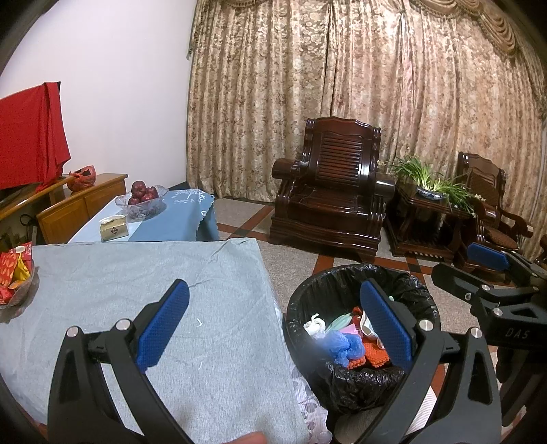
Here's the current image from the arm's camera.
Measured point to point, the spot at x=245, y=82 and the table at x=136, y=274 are 7.5ft apart.
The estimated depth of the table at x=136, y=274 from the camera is 1.6ft.
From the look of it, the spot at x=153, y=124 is 6.1ft from the camera.
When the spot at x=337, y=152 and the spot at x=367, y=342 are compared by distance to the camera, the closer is the spot at x=367, y=342.
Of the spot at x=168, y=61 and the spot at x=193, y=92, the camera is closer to the spot at x=168, y=61.
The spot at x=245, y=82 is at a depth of 6.5ft.
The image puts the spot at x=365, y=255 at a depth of 4.6ft.
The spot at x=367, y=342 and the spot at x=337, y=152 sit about 5.6ft from each other.
